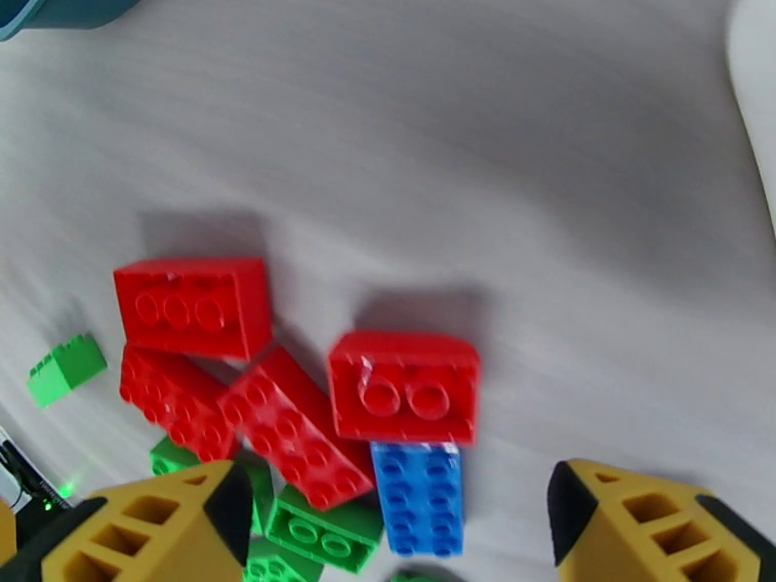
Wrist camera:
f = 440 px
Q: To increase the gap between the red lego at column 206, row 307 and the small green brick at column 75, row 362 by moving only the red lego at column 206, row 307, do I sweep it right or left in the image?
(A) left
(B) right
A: (B) right
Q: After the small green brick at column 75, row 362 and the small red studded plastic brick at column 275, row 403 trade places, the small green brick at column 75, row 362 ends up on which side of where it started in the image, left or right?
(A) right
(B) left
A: (A) right
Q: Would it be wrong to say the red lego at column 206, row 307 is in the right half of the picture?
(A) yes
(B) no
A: (A) yes
